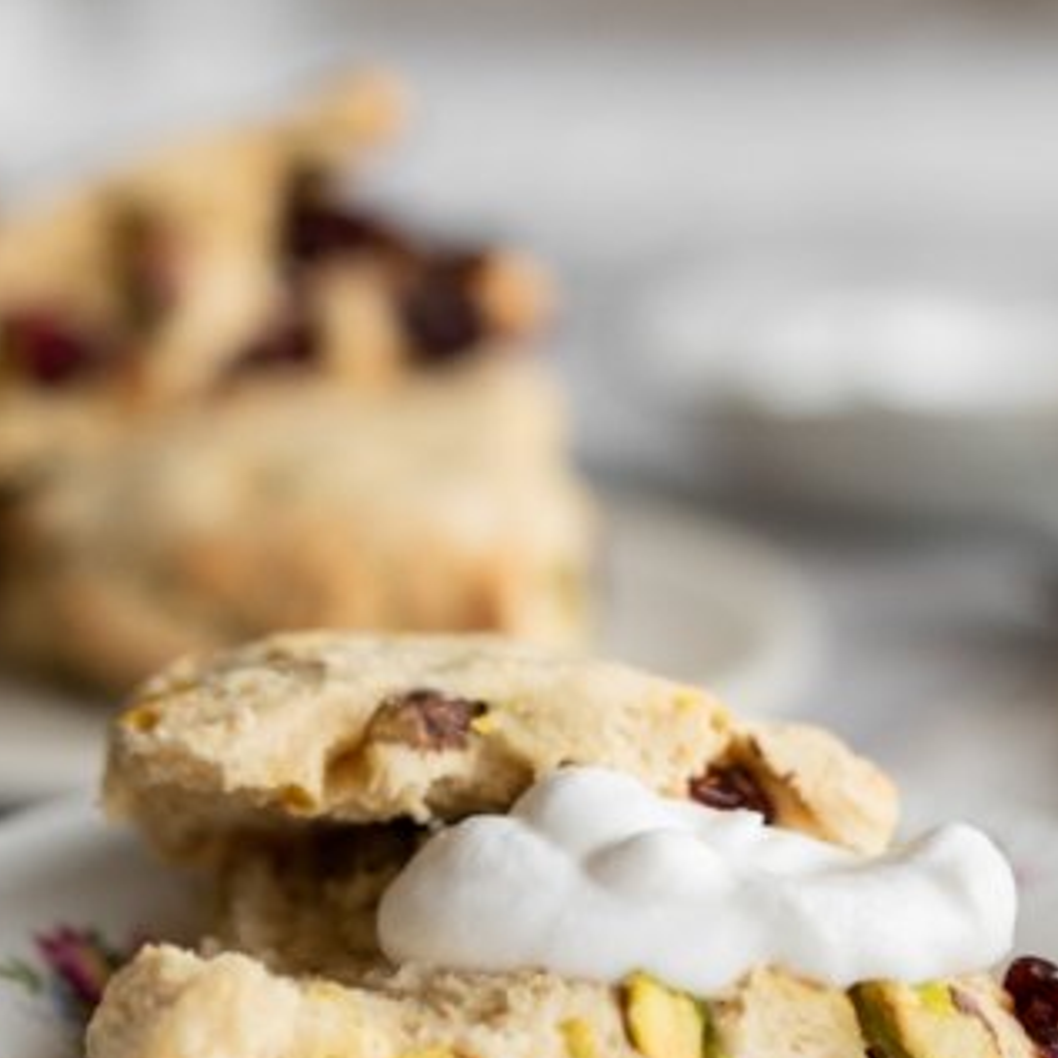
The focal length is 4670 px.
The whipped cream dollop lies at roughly 17.0 in from the camera.
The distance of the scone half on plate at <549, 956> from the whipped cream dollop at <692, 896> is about 0.6 in.
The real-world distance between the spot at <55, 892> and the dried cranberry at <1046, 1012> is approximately 4.5 in.
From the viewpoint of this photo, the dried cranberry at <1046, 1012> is 17.8 in away.
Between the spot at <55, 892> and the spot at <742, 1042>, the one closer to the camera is the spot at <742, 1042>.
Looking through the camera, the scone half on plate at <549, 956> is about 17.0 in away.
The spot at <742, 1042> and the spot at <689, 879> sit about 0.6 in from each other.
